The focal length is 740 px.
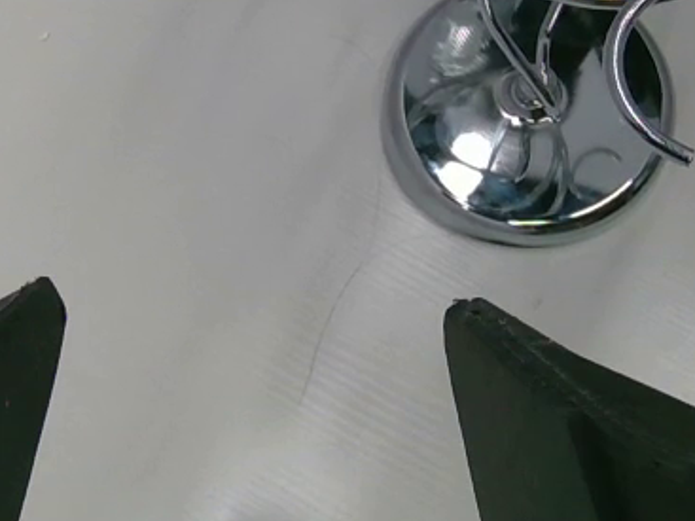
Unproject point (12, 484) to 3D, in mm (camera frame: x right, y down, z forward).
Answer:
(-57, 38, 123)

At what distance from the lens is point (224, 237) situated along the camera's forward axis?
0.40m

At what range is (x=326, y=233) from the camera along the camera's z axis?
396 millimetres

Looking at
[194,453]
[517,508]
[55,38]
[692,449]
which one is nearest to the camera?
[692,449]

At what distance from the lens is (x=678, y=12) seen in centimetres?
40.8

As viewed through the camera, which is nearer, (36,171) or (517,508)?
(517,508)

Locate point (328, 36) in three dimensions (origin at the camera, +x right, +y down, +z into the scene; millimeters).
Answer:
(-11, -127, 416)

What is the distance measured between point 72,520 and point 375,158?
0.25 meters

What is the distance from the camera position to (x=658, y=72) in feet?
1.27

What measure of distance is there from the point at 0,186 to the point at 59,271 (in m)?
0.06

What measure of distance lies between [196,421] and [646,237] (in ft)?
0.81

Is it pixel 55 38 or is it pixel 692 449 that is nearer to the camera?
pixel 692 449

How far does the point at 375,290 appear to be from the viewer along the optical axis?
0.39 m

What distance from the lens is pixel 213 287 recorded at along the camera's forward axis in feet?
1.29

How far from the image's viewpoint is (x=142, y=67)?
0.42 metres

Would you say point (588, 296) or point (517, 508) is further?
point (588, 296)

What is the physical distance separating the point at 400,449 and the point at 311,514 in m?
0.05

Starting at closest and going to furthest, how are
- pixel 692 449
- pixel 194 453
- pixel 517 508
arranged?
pixel 692 449 < pixel 517 508 < pixel 194 453

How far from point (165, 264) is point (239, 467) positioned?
0.371 ft

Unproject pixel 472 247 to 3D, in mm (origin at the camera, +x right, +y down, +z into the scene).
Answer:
(64, -7, 391)

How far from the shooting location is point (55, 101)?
0.42 meters

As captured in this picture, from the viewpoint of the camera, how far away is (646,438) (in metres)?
0.08

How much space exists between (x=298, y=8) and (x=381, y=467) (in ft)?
0.83
